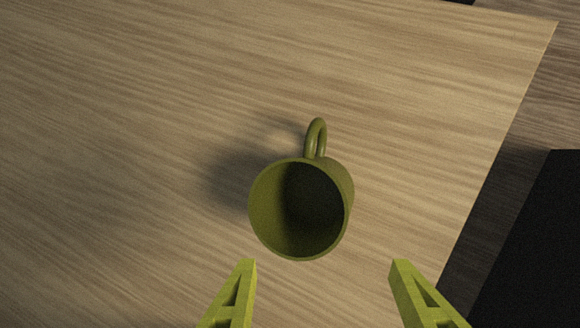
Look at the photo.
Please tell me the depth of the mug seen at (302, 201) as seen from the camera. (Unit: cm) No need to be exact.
Roughly 29 cm from the viewpoint.

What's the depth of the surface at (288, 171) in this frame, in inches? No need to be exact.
Depth: 11 in.

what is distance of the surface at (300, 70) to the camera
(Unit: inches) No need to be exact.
11 in.

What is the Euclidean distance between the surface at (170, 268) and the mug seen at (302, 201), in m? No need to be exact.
Close to 0.22 m.

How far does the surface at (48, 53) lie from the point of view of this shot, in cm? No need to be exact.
The camera is 41 cm from the surface at (48, 53).

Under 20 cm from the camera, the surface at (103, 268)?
No.

